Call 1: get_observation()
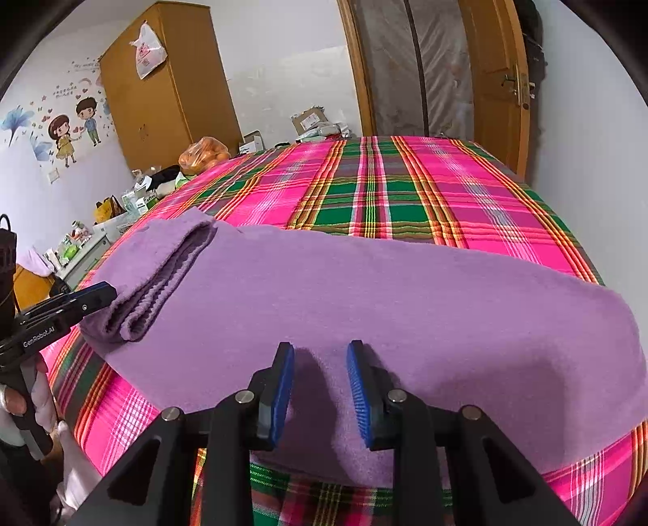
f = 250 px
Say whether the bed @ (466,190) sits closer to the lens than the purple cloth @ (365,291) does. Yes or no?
no
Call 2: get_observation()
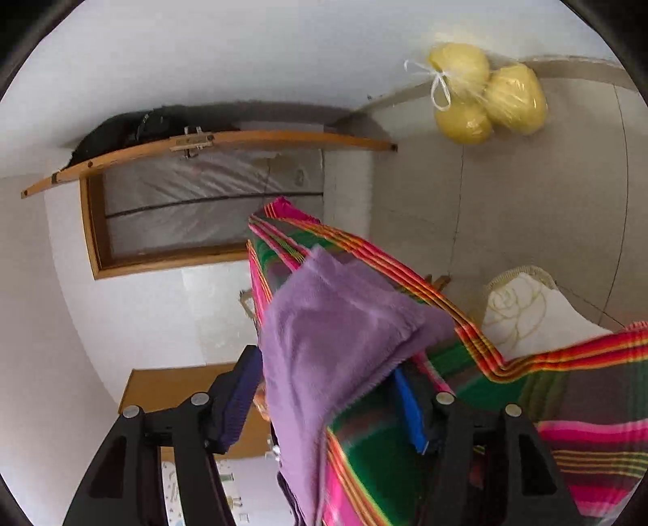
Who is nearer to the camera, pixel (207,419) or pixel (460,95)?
pixel (207,419)
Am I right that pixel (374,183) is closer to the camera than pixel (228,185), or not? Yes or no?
yes
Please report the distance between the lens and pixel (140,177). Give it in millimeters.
1499 mm
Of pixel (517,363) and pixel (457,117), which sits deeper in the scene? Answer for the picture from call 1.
pixel (457,117)
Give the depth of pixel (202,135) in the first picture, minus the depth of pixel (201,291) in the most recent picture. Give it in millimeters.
-514 mm
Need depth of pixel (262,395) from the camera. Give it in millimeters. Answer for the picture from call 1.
78 mm
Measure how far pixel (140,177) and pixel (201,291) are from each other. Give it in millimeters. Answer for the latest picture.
1126 mm
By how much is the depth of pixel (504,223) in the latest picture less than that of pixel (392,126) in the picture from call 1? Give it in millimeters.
981 mm
